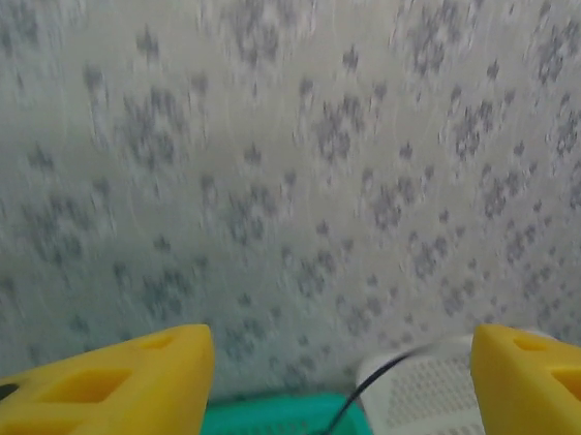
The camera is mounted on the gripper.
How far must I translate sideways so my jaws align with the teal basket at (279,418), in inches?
Close to 2.1 in to the left.
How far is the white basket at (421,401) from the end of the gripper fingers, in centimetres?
Around 42.6 cm, I'd say.
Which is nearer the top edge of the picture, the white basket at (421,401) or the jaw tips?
The jaw tips are closer to the top edge than the white basket at (421,401).
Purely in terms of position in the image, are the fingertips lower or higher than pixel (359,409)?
In the image, the fingertips appear higher than pixel (359,409).
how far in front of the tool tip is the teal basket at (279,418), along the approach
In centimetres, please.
16.8 cm forward.
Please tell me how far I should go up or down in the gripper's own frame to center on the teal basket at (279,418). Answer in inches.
Go 10.3 in down.
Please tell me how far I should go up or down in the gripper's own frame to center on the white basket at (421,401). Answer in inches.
Move the gripper 13.3 in down.
